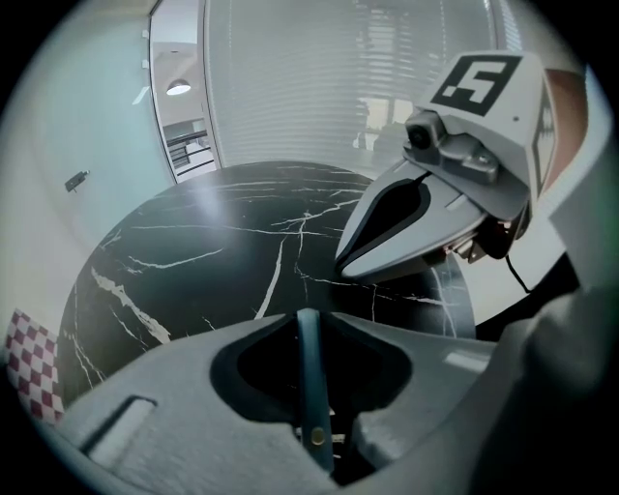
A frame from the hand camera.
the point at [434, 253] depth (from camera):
76 millimetres
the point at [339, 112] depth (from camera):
366 millimetres
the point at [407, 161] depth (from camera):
110 millimetres
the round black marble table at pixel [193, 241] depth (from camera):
182 millimetres
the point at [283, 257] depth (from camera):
161 millimetres
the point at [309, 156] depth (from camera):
506 millimetres
